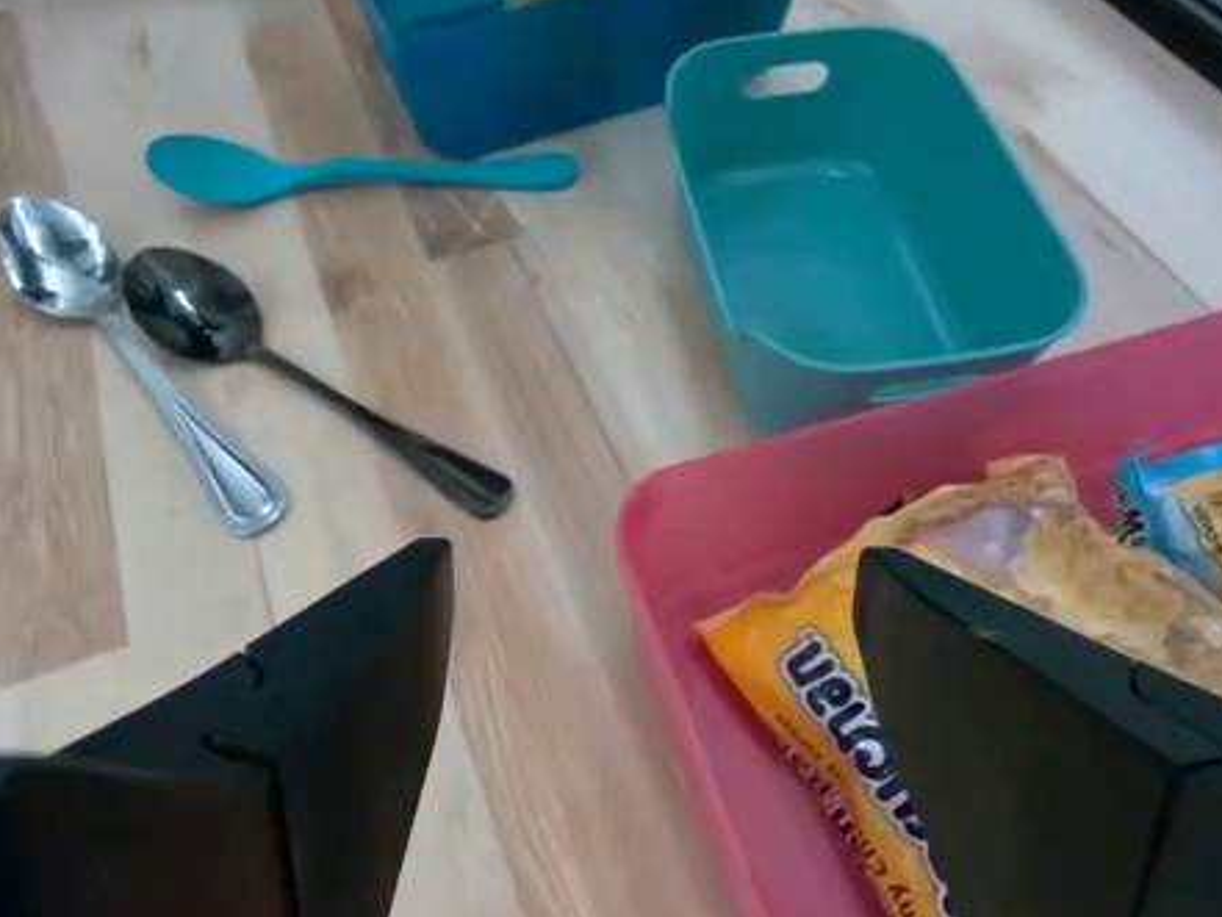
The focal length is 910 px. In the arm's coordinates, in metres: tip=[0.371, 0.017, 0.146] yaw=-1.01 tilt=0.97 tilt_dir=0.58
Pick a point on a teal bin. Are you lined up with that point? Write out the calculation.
Teal bin: at (865, 214)
Going straight down, the gripper lands at: (636, 841)
Offset right in the image ≈ 0.101 m
Offset up in the image ≈ 0.230 m
Image right, in the arm's axes = (cos(yaw), sin(yaw)) = (cos(-1.01), sin(-1.01)) = (0.532, -0.847)
Image up, in the arm's axes = (-sin(yaw), cos(yaw)) = (0.847, 0.532)
Move = offset right × image right + offset up × image up = 0.101 × (0.532, -0.847) + 0.230 × (0.847, 0.532) = (0.249, 0.037) m
Target = tip + move = (0.371, 0.017) + (0.249, 0.037) = (0.620, 0.054) m
Length of the move = √(0.249² + 0.037²) = 0.252 m
Lined up (within 0.02 m)? 0.252 ≥ 0.02, so no
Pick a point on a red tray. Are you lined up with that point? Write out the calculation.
Red tray: at (852, 483)
Going straight down, the gripper lands at: (636, 841)
Offset right in the image ≈ 0.063 m
Offset up in the image ≈ 0.086 m
Image right, in the arm's axes = (cos(yaw), sin(yaw)) = (cos(-1.01), sin(-1.01)) = (0.532, -0.847)
Image up, in the arm's axes = (-sin(yaw), cos(yaw)) = (0.847, 0.532)
Move = offset right × image right + offset up × image up = 0.063 × (0.532, -0.847) + 0.086 × (0.847, 0.532) = (0.106, -0.008) m
Target = tip + move = (0.371, 0.017) + (0.106, -0.008) = (0.477, 0.009) m
Length of the move = √(0.106² + (-0.008)²) = 0.106 m
Lined up (within 0.02 m)? 0.106 ≥ 0.02, so no
